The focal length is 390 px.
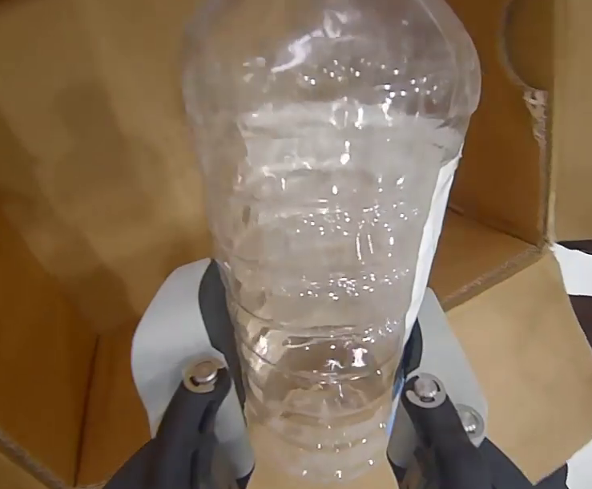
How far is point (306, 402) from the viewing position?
0.100 m

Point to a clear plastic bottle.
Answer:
(328,151)

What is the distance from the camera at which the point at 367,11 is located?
0.069 meters

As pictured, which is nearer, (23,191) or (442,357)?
(442,357)

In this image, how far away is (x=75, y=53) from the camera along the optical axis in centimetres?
25.2

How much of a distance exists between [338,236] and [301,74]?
30 millimetres

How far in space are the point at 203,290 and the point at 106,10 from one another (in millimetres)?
225

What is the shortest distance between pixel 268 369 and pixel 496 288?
0.165 meters

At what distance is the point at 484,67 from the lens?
0.209 m

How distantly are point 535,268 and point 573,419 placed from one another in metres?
0.101

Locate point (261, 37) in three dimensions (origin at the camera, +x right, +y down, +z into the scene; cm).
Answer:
(-0.6, -3.5, 7.0)

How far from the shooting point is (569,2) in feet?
0.509

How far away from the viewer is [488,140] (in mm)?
225

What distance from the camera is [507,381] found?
0.675 ft

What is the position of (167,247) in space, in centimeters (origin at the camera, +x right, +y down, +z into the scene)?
(-10.0, 0.3, 30.7)

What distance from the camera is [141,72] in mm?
268

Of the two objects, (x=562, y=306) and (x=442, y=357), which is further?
(x=562, y=306)

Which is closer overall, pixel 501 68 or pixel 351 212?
pixel 351 212
